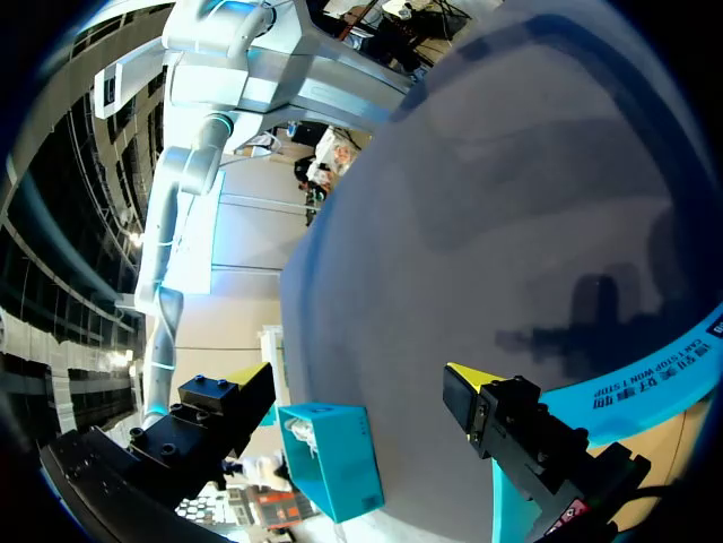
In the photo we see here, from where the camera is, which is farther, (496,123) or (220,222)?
(220,222)

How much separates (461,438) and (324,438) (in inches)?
11.42

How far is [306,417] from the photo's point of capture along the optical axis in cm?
46.1

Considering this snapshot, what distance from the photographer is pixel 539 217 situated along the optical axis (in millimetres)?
230

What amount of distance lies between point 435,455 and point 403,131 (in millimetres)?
654

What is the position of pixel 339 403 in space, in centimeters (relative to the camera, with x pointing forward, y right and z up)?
(62.0, -5.7, -36.2)

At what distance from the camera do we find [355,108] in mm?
707

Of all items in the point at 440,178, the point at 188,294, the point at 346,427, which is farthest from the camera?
the point at 188,294

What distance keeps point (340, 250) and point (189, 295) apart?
2.01 m

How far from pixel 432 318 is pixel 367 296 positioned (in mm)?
191

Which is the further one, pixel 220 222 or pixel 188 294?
pixel 220 222

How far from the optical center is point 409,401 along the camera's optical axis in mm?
399

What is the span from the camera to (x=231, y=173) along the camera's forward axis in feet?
7.92

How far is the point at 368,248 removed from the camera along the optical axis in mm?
546

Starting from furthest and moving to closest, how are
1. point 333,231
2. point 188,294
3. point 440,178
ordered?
point 188,294 > point 333,231 > point 440,178

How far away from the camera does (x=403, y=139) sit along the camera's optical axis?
1.494ft

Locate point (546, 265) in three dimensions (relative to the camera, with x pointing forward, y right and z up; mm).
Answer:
(223, 225, 14)

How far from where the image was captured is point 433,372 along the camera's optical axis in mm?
363

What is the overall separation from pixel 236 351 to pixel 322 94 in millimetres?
2216

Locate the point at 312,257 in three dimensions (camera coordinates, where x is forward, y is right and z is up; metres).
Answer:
(0.842, -0.167, 0.071)

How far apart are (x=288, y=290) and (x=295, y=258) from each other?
16.2 centimetres

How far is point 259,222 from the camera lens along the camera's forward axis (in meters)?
2.47

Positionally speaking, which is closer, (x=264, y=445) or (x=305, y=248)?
(x=305, y=248)
